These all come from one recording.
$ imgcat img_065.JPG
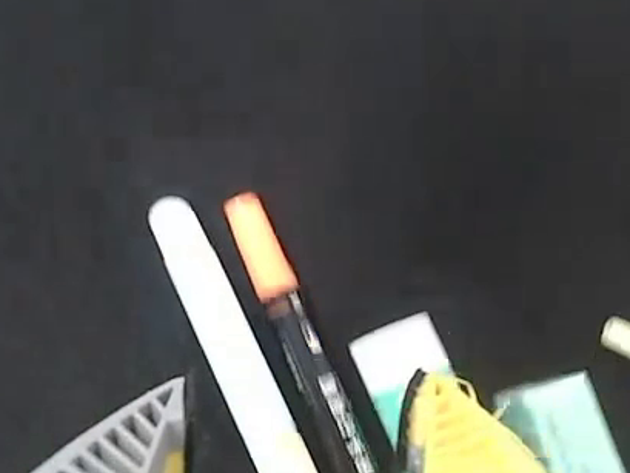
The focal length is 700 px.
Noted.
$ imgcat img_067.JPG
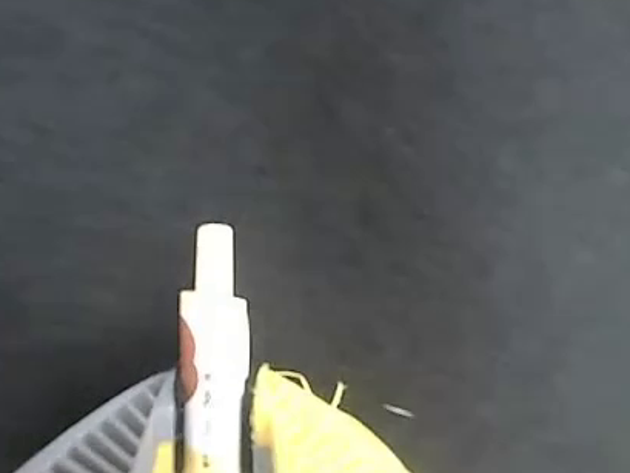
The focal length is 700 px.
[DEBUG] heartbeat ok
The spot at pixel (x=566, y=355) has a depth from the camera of 23.3 cm.
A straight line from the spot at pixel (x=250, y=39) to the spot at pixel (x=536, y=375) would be 13.6 cm long.
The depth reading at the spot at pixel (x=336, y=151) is 19.0 cm.
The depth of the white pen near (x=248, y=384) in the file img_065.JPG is 16.7 cm.
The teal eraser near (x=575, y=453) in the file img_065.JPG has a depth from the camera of 17.7 cm.
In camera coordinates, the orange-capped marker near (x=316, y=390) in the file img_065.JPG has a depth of 17.0 cm.
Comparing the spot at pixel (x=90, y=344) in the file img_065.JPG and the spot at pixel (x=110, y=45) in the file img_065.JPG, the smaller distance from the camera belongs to the spot at pixel (x=90, y=344) in the file img_065.JPG.
